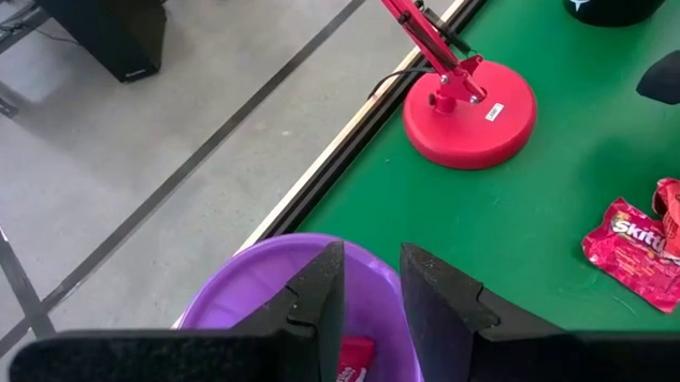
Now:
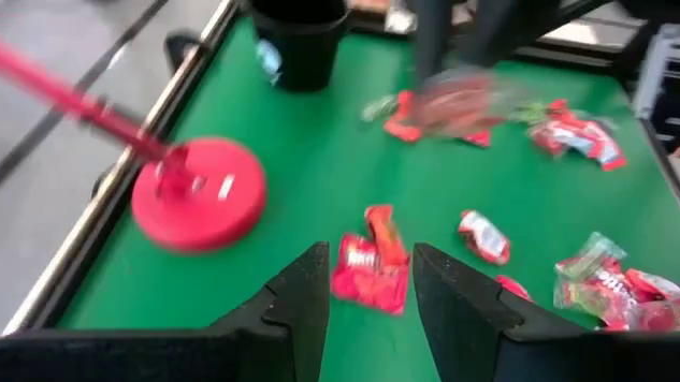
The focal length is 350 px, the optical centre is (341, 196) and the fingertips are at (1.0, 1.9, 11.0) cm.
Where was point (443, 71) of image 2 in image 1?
out of view
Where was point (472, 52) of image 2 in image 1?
out of view
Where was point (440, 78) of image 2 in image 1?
out of view
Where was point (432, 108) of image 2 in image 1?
out of view
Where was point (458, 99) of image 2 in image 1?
out of view
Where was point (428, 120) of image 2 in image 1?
out of view
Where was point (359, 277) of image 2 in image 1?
[623, 250]
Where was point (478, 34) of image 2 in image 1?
out of view
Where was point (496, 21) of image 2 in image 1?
out of view
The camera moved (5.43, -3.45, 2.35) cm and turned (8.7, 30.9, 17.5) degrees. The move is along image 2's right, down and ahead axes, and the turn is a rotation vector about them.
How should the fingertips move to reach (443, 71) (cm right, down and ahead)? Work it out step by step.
In image 1: out of view, so can't triangulate
Depth ~ 13.7 cm
Right of the camera = (x - centre x) * depth / focal length = (443 - 341) * 13.7 / 350 = 4.0 cm
Down from the camera = (y - centre y) * depth / focal length = (71 - 196) * 13.7 / 350 = -4.9 cm
From the fingertips = (right, down, depth) - fingertips = (4.0, -4.9, 13.7) - (1.0, 1.9, 11.0) = (3.0, -6.8, 2.7) cm
Would closing now pinch that exact spot? no
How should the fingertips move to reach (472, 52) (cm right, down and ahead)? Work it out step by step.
In image 1: out of view, so can't triangulate
Depth ~ 13.4 cm
Right of the camera = (x - centre x) * depth / focal length = (472 - 341) * 13.4 / 350 = 5.0 cm
Down from the camera = (y - centre y) * depth / focal length = (52 - 196) * 13.4 / 350 = -5.5 cm
From the fingertips = (right, down, depth) - fingertips = (5.0, -5.5, 13.4) - (1.0, 1.9, 11.0) = (4.0, -7.4, 2.4) cm
Would closing now pinch that exact spot? no
